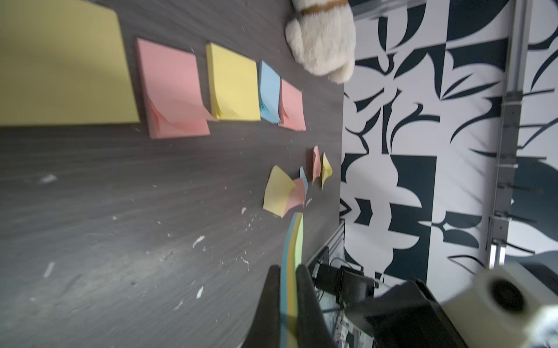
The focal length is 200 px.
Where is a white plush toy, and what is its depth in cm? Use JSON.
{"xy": [320, 34], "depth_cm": 32.7}
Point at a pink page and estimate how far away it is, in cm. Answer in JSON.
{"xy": [291, 112], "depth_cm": 36.0}
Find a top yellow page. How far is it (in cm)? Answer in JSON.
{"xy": [231, 69], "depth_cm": 23.7}
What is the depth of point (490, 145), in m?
0.569
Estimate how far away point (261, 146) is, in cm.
31.1
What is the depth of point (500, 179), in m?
0.544
